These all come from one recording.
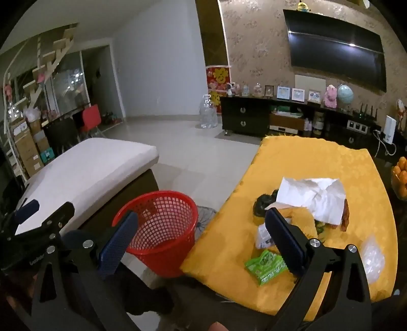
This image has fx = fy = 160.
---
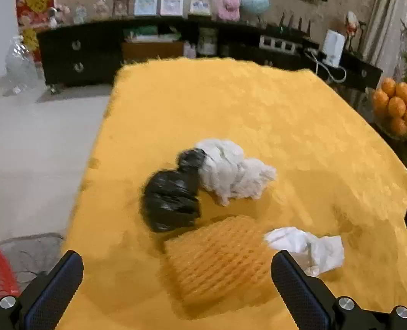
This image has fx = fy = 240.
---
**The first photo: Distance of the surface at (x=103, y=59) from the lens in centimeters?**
270.1

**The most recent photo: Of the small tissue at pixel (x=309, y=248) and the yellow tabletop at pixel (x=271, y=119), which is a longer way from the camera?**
yellow tabletop

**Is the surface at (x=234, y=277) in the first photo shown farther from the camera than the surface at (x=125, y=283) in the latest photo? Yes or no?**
Yes

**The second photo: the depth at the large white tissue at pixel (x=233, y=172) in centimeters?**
21.2

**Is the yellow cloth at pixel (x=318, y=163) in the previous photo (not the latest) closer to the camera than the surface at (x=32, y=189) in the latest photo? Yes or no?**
Yes

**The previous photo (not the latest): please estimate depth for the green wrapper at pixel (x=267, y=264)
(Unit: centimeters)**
20.5

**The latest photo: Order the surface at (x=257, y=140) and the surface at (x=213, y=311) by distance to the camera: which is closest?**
surface at (x=213, y=311)

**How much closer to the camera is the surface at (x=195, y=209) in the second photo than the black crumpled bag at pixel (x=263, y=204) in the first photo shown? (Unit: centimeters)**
10.8

